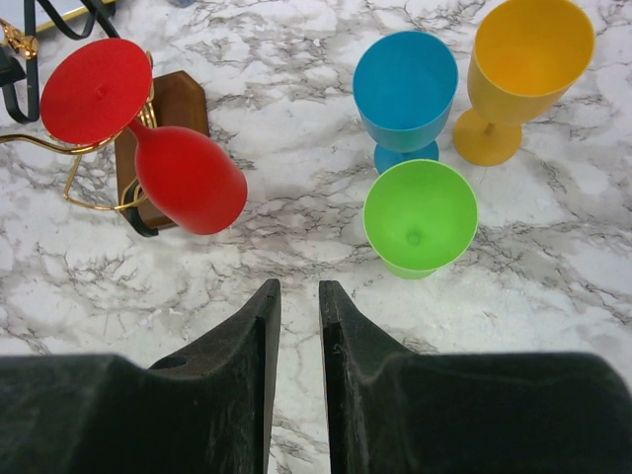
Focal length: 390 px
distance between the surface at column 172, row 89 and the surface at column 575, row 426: 58.0 centimeters
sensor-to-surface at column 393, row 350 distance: 8.1 centimeters
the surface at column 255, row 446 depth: 8.6 centimeters
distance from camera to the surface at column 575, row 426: 3.1 centimeters
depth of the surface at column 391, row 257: 31.1 centimeters
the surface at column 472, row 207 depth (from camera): 28.1 centimeters
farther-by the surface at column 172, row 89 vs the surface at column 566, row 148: 9.8 centimeters
